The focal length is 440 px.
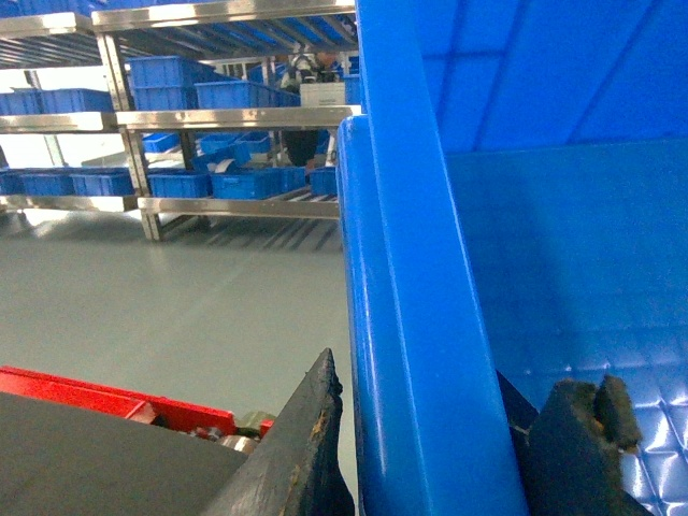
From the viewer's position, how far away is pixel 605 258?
260 millimetres

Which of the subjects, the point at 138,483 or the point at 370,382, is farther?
the point at 138,483

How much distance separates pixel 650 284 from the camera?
25.2 centimetres

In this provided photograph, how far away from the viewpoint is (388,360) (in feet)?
0.251

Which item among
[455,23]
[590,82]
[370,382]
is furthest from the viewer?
[590,82]

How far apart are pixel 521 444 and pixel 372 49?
96mm

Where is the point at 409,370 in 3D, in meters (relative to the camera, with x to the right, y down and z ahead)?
(0.009, 0.018, 0.074)

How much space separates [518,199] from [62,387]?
54.4cm

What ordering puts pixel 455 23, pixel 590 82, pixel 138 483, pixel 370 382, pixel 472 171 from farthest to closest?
pixel 138 483 → pixel 472 171 → pixel 590 82 → pixel 455 23 → pixel 370 382

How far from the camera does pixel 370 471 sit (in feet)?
0.237

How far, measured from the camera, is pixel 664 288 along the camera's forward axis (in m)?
0.252

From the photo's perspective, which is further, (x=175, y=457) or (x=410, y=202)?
(x=175, y=457)

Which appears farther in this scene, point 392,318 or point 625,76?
point 625,76

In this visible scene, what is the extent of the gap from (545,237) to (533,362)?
81 millimetres

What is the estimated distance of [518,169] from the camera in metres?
0.286

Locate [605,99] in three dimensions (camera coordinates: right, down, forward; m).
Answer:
(0.141, -0.094, 0.243)

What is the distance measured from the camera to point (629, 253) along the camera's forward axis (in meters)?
0.261

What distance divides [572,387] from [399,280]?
0.033m

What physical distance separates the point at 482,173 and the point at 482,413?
24.1 cm

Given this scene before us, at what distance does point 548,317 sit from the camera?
0.247 meters

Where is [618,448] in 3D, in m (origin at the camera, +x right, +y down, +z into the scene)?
(0.033, 0.023, 0.054)

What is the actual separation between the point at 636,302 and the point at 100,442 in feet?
1.493

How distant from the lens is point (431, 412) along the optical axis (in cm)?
7.0
